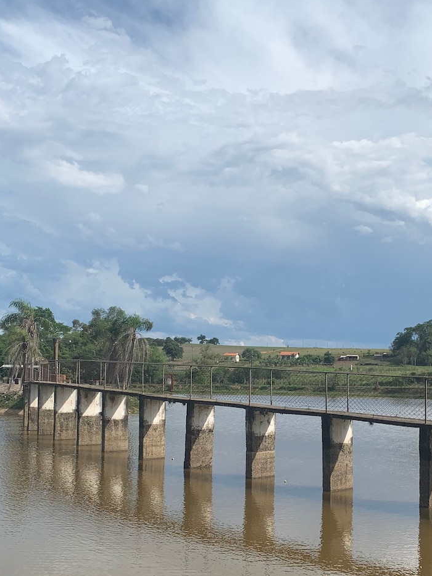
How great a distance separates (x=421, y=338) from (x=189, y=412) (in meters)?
52.5

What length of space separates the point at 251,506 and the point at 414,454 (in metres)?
12.6

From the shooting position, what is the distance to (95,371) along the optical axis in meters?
49.5

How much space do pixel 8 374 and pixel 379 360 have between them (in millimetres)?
37947

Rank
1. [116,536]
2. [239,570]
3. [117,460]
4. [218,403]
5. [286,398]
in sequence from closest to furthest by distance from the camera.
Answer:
1. [239,570]
2. [116,536]
3. [218,403]
4. [117,460]
5. [286,398]

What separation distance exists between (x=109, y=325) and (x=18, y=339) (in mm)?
8464

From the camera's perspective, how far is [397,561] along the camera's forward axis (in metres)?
14.0

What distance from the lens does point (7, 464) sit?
26.7 m

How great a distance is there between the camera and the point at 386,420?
1876 centimetres

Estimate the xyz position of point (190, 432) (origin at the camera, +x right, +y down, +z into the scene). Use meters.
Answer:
(-0.87, 4.93, 24.64)

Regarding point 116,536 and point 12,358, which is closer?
point 116,536

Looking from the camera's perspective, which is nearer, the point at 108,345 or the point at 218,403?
the point at 218,403

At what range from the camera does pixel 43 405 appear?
3743cm

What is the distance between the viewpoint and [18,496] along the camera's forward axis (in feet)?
67.2

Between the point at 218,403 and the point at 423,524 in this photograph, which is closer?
the point at 423,524

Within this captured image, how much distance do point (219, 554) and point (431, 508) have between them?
6.15m

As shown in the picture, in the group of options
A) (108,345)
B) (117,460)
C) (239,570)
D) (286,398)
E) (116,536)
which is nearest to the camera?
(239,570)

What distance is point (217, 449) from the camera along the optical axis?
1254 inches

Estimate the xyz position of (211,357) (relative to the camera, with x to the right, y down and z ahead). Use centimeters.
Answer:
(-39, 694, 7238)

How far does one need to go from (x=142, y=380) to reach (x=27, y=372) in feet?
49.5

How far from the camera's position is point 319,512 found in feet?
60.8

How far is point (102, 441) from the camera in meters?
30.2

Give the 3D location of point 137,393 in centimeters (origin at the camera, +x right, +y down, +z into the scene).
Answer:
(-311, 419, 2892)
